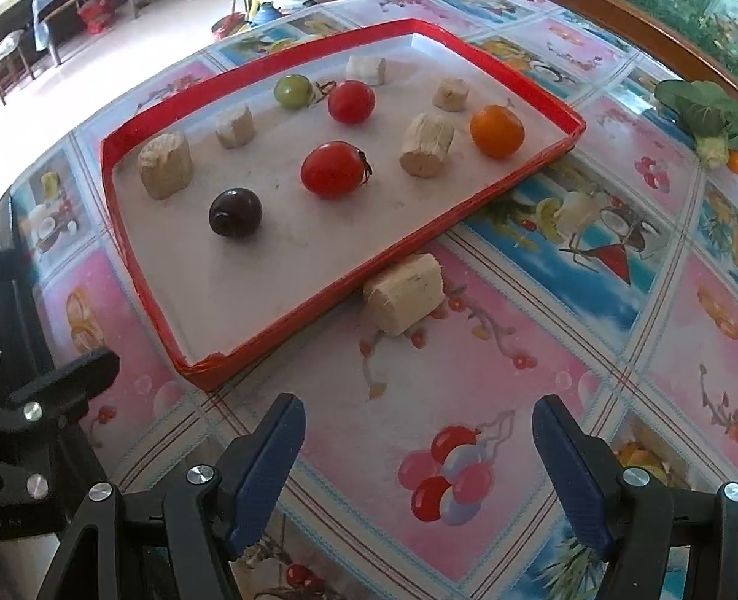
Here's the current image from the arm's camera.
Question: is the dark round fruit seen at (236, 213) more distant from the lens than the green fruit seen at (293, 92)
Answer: no

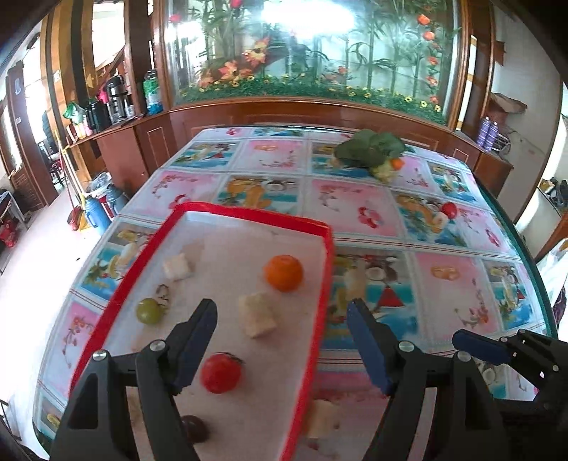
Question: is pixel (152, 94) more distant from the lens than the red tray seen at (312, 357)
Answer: yes

